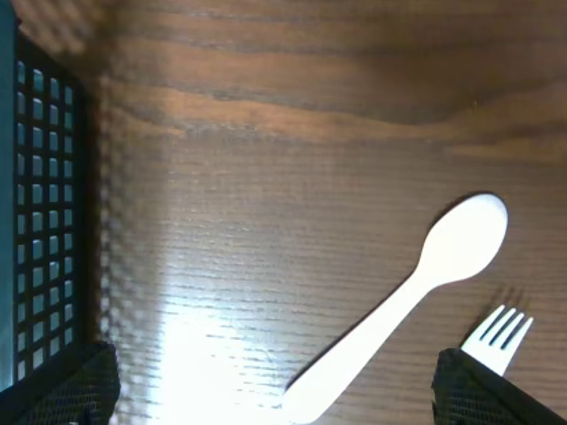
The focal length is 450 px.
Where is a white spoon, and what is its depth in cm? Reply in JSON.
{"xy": [464, 238], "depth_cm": 23.2}
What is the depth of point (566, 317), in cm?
23.3
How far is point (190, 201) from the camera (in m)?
0.245
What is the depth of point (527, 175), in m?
0.231
